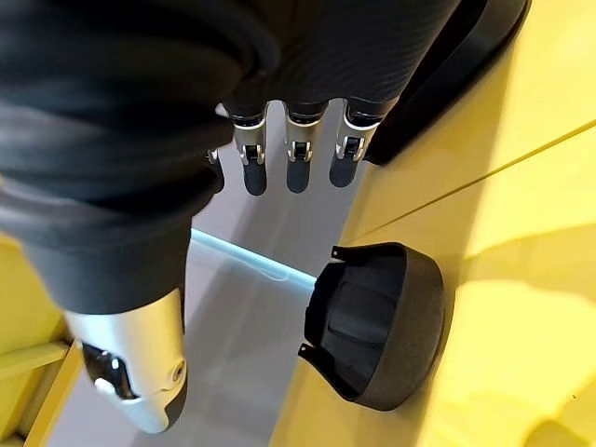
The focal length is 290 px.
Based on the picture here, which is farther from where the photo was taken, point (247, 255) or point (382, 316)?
point (247, 255)

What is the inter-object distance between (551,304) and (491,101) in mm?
187

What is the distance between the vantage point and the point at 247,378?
833 mm

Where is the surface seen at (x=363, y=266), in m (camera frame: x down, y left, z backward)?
(0.033, -0.089, -0.329)

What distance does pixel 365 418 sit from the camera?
23.9cm

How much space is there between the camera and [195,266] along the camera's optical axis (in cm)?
87.6

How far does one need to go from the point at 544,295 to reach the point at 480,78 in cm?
23.1

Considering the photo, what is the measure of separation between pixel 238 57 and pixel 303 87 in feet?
0.11

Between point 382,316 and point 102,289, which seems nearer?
point 102,289

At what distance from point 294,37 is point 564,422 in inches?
6.40

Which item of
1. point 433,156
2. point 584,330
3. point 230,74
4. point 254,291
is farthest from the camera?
point 254,291

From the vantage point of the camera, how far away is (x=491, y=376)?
0.486 ft

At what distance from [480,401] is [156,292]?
16.7cm

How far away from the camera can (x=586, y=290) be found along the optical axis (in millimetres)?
121

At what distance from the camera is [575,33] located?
0.18 m

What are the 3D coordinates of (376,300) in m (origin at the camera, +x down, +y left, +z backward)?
(0.058, -0.086, -0.274)

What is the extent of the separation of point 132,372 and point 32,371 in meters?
0.45

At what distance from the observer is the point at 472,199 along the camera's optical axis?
0.22m

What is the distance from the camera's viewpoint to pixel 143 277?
6.2cm

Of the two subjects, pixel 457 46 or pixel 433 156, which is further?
pixel 433 156

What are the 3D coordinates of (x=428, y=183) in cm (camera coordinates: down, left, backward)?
(-5.4, -14.5, -29.5)

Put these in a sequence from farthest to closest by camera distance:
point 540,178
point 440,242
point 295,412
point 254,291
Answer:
point 254,291, point 295,412, point 440,242, point 540,178

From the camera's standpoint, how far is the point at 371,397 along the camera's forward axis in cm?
18.5
